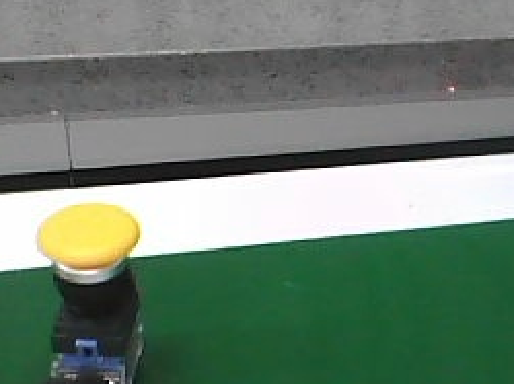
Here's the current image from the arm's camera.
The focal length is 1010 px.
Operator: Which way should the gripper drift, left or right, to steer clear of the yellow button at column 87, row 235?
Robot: right
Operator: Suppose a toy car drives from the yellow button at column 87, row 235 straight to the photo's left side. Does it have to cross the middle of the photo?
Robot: no
